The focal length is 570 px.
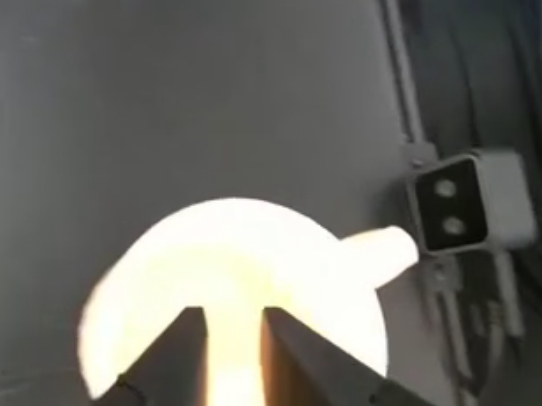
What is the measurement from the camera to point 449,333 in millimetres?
300

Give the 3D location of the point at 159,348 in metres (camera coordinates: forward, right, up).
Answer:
(0.082, -0.017, -0.022)

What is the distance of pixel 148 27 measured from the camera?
10.55 inches

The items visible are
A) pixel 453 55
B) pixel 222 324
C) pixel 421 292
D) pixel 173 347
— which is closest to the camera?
pixel 173 347

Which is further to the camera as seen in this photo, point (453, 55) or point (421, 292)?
point (453, 55)

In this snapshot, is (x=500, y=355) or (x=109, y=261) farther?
(x=500, y=355)

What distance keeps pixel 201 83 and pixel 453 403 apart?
0.200 metres

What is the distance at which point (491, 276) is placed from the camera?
0.278 metres

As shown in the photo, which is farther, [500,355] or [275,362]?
[500,355]

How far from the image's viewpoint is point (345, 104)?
1.001 feet

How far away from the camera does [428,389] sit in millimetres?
288

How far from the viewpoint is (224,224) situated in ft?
0.529

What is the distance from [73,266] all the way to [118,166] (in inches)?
1.93

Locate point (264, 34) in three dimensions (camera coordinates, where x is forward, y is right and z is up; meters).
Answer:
(0.294, -0.004, 0.084)

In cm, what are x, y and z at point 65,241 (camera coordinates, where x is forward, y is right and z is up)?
(23.0, -8.6, -1.6)

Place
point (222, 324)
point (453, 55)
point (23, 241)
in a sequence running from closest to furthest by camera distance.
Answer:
1. point (222, 324)
2. point (23, 241)
3. point (453, 55)

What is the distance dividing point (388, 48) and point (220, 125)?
11.1cm

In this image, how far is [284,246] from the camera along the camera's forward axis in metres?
0.166

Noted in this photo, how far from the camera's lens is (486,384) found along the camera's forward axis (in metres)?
0.298

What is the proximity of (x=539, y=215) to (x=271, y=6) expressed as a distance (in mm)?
479

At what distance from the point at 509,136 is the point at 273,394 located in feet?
2.054

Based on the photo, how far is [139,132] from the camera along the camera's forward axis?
10.02 inches

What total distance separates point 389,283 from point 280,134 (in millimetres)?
92
